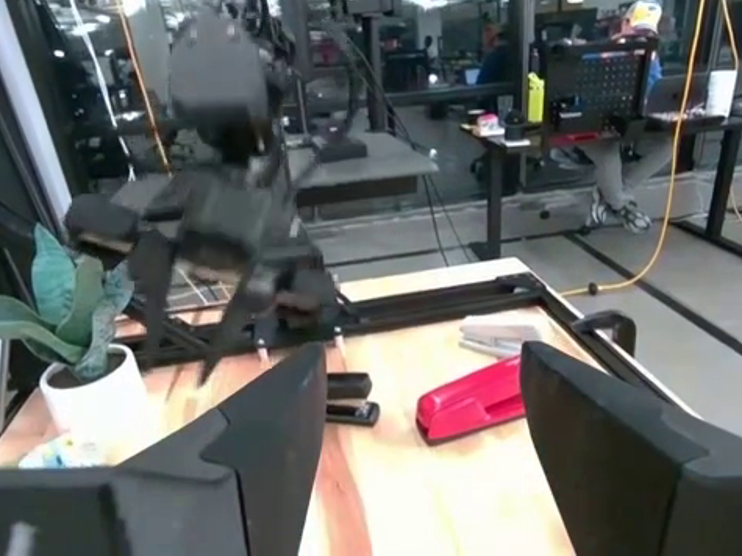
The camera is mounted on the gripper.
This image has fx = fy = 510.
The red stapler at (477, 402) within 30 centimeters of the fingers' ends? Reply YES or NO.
NO
